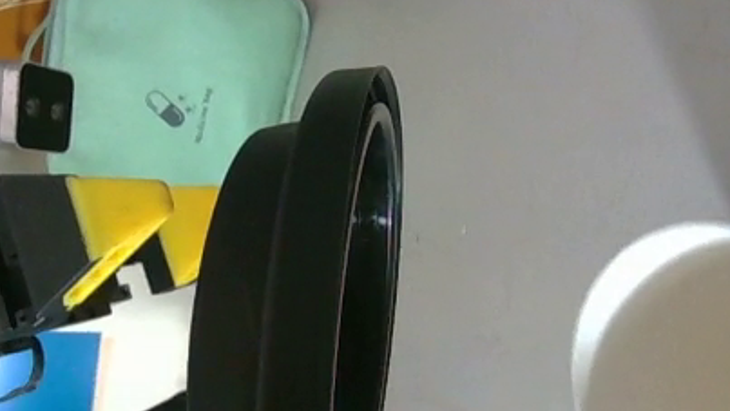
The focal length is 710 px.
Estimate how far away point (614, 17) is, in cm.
35.9
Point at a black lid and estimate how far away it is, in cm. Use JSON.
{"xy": [305, 256], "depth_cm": 8.6}
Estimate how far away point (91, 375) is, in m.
0.829
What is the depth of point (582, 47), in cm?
37.7
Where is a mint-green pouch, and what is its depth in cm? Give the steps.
Pixel: (185, 35)
Endpoints: (45, 54), (297, 81)
Size in pixels = √((297 − 45)² + (81 − 54)²) = 253 px
Real size ≈ 22.8 cm
Distance = focal length × real size ÷ size in pixels = 710 × 22.8 ÷ 253 = 64.0 cm
